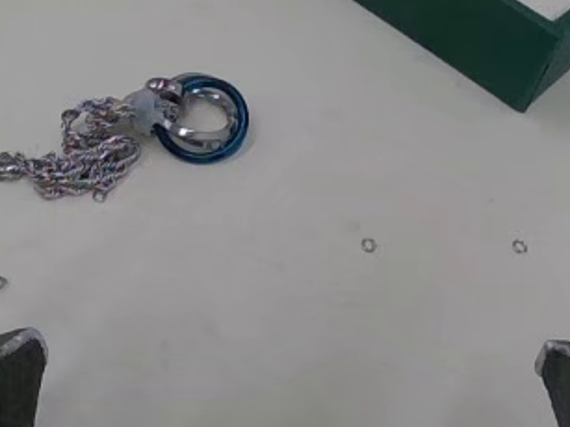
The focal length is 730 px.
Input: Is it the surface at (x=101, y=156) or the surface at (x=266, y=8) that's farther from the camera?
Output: The more distant is the surface at (x=266, y=8).
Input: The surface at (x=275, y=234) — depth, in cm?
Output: I'd say 15.4cm.
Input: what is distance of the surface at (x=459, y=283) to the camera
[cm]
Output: The surface at (x=459, y=283) sits about 15.0cm away.
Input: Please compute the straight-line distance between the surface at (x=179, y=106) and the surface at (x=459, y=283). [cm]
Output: Straight line: 7.3cm.
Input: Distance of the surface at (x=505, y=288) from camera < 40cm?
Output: Yes
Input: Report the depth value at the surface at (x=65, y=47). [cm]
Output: Looks like 18.1cm.
